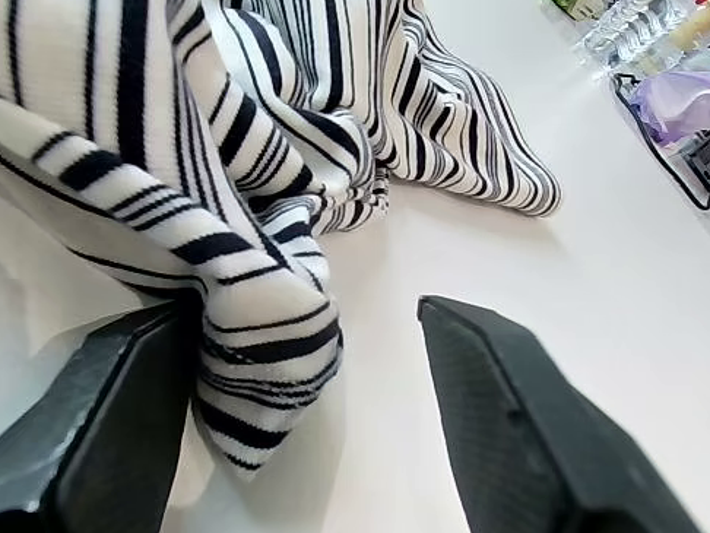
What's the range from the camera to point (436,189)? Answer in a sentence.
It's 0.203 m away.
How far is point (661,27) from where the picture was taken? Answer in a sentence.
Its depth is about 0.584 m.
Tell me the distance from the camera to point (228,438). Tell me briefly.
0.088 m, roughly.
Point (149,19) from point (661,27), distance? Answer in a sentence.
The distance is about 0.701 m.
